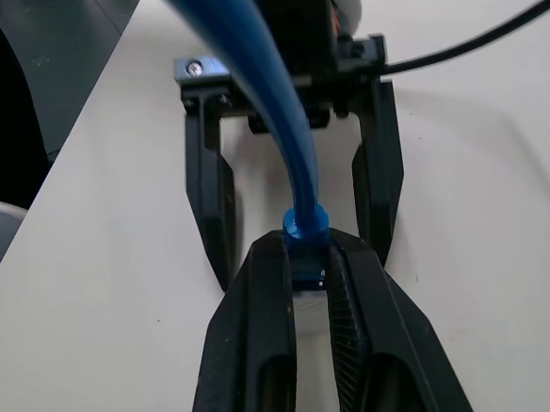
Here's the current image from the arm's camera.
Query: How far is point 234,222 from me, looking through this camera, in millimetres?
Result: 152mm
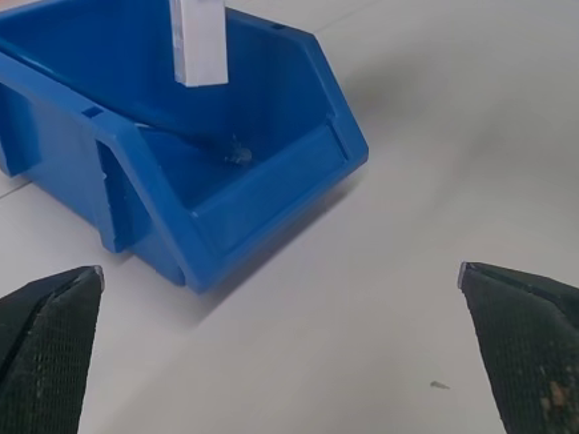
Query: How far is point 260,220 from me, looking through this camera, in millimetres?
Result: 215mm
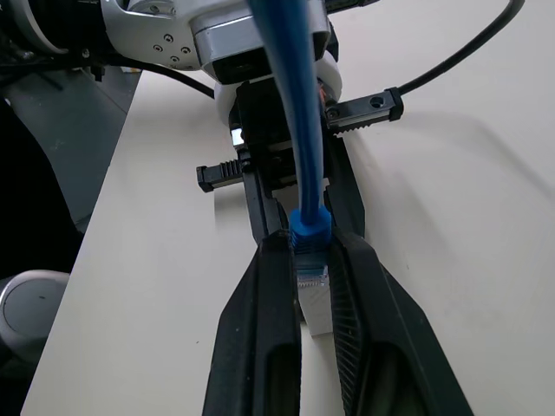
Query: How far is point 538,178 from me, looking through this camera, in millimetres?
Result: 184mm
